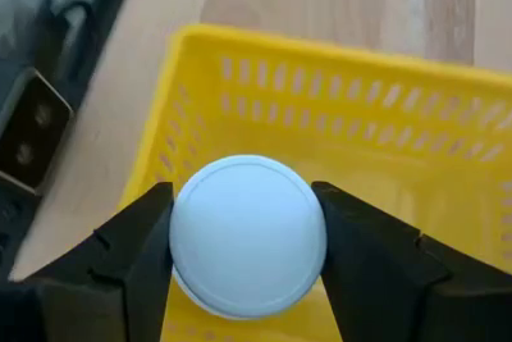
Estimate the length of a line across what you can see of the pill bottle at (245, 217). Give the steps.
Actual size ≈ 3.9 cm
Opposite edges: (238, 156), (258, 318)
Size in pixels = √((258 - 238)² + (318 - 156)²) = 163 px
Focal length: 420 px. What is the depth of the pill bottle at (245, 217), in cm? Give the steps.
Depth = focal length · actual size / size in pixels = 420 · 3.9 / 163 = 10.0 cm
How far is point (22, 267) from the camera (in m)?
0.190
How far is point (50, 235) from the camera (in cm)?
19.5
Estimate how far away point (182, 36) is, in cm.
16.0
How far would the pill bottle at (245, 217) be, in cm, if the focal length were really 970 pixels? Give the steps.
Depth = focal length · actual size / size in pixels = 970 · 3.9 / 163 = 23.2 cm
